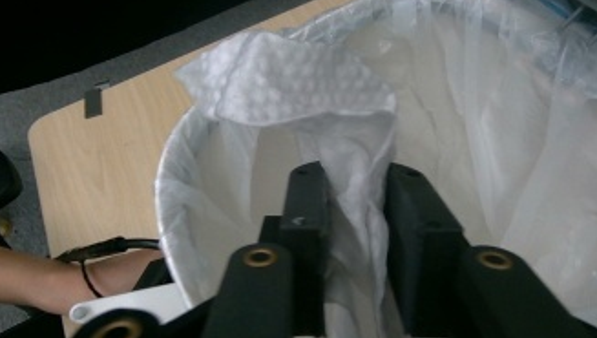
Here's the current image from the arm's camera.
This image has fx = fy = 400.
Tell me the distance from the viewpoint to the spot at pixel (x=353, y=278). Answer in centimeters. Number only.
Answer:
9.3
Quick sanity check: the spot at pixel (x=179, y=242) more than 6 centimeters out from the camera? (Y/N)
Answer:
Y
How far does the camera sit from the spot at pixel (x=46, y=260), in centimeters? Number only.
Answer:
33.9
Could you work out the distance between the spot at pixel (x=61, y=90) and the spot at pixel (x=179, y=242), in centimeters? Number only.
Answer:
142.4
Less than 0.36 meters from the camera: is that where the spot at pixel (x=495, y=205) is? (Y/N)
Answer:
Y
